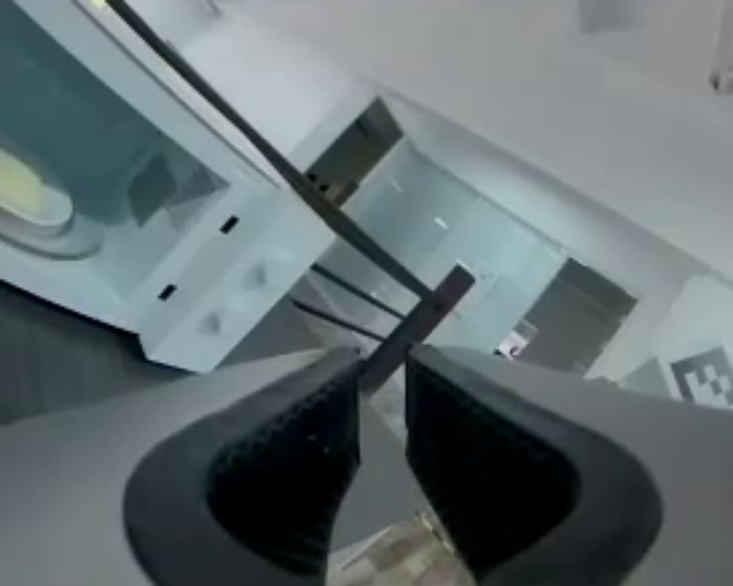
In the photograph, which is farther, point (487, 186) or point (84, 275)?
point (487, 186)

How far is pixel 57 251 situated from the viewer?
0.375 m

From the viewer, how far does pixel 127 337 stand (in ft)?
1.554

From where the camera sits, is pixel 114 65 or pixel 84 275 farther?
pixel 84 275

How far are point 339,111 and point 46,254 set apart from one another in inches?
173.23

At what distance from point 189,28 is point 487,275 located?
21.768 ft

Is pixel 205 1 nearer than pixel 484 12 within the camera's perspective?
No

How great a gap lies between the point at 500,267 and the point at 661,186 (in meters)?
2.491

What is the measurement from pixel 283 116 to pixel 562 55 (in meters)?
3.234

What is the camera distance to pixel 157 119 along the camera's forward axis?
0.308m

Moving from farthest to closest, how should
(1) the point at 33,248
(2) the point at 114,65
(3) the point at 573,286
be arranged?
(3) the point at 573,286
(1) the point at 33,248
(2) the point at 114,65

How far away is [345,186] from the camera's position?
3533mm

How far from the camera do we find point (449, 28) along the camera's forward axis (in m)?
3.466

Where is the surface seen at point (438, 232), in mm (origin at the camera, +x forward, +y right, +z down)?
(5147, 927, -747)

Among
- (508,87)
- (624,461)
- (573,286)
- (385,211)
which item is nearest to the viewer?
(624,461)

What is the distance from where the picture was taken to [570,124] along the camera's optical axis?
2690 millimetres

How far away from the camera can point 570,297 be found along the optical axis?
14.191 ft

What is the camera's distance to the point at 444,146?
4773mm

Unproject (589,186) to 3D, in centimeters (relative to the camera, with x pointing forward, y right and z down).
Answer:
(254.4, 156.2, -66.3)

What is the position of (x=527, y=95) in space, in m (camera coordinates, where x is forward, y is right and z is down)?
(2.919, 1.357, -1.570)

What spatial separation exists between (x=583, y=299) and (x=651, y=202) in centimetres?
210.0

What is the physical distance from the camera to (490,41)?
10.523ft

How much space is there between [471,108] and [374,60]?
141.3 cm
